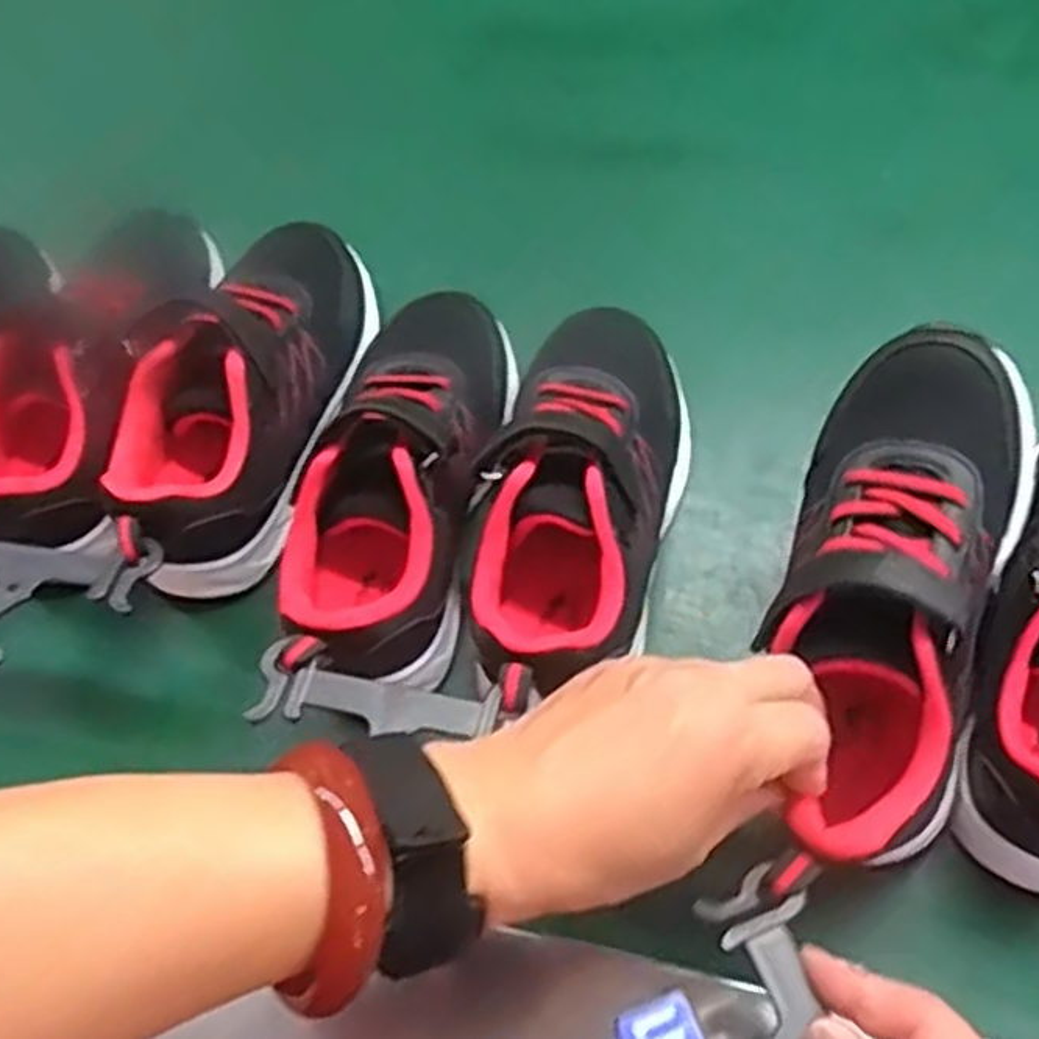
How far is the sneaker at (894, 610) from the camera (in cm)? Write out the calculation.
Opposite edges: (931, 326), (787, 891)
Physical size across the view ≈ 20.6 cm
Apparent size = √((931 − 787)² + (891 − 326)²) = 583 px
Focal length ≈ 1060 px
Distance from the camera = focal length × physical size / apparent size = 1060 × 20.6 / 583 = 37.5 cm
